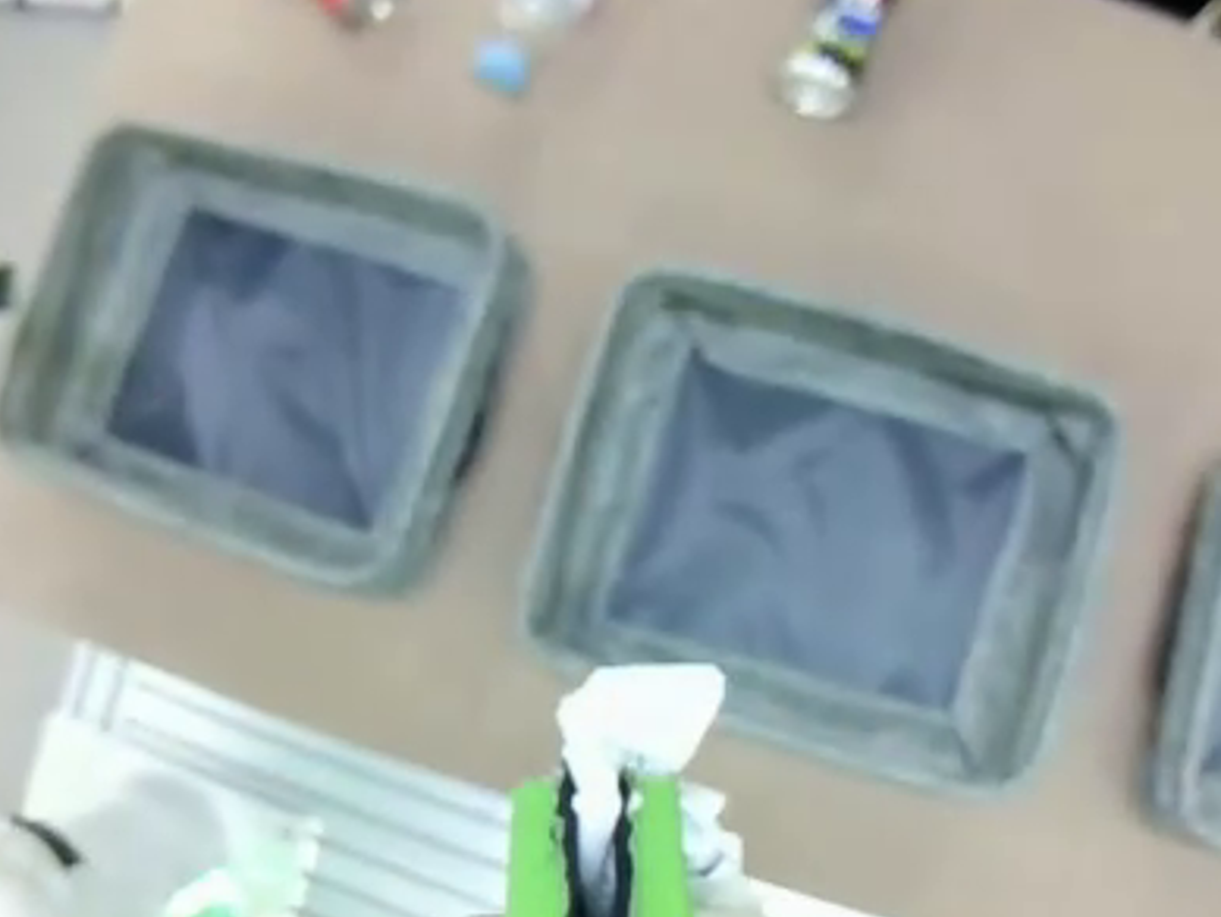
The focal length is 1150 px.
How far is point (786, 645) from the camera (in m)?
0.644
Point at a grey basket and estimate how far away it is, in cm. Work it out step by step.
Pixel: (892, 632)
Opposite edges: (761, 732), (888, 324)
Size in the image = √((888 - 761)² + (732 - 324)²) = 427 px
Actual size ≈ 23.7 cm
Distance from the camera = focal length · actual size / size in the image = 1150 · 23.7 / 427 = 63.8 cm
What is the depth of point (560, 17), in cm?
65.5
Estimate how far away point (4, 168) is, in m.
1.723
